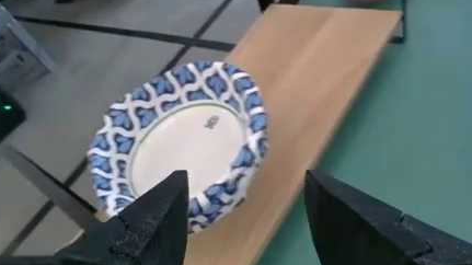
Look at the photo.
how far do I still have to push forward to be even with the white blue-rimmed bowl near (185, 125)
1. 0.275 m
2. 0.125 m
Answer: 1
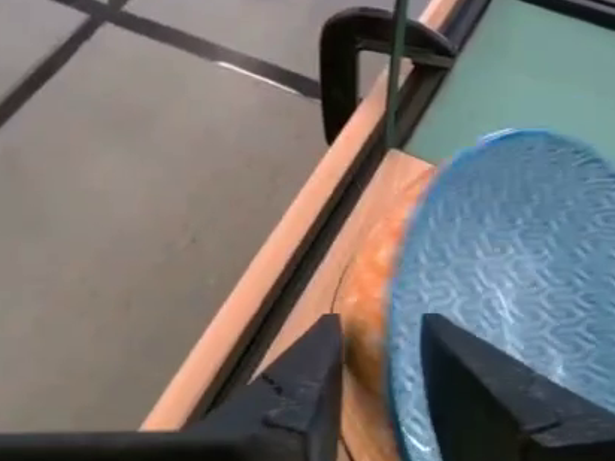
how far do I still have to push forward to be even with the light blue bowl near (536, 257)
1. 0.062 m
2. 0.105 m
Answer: 1
